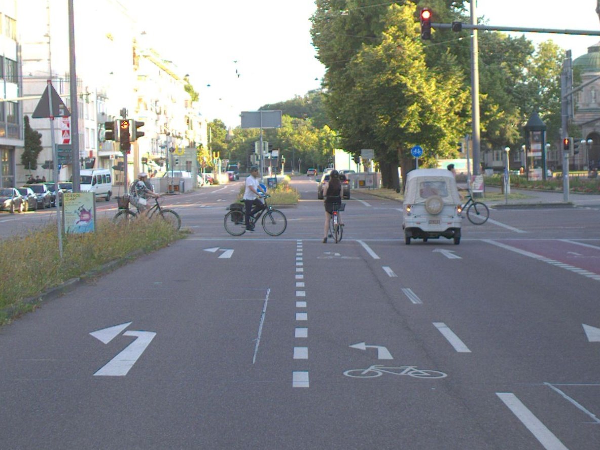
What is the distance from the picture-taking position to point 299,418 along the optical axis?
11099 mm

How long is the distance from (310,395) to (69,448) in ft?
9.12

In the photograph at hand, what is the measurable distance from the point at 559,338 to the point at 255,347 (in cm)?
306

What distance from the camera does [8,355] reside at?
48.9 ft

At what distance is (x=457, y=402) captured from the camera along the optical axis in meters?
11.9

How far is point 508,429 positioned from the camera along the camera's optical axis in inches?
420

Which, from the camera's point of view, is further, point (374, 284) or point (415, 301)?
point (374, 284)

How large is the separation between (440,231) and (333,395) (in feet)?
93.5

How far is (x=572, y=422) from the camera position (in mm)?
11078

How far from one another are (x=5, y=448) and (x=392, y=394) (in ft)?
11.4

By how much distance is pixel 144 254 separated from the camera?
1226 inches

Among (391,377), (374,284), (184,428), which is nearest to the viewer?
(184,428)

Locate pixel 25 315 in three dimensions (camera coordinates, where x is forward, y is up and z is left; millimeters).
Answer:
(18531, -958, 2934)

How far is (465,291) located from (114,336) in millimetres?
7817

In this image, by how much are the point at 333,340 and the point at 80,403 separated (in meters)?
4.93

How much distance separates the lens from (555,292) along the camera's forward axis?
23.1 metres

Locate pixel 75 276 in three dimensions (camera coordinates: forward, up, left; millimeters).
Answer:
(23679, -694, 3063)

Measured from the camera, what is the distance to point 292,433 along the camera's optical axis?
10519 mm

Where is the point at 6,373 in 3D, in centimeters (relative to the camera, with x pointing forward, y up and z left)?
(1348, -115, 228)

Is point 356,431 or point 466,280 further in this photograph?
point 466,280

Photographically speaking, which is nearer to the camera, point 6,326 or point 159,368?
point 159,368

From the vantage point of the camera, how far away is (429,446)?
1007 cm

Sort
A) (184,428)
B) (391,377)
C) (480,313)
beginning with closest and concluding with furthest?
(184,428)
(391,377)
(480,313)
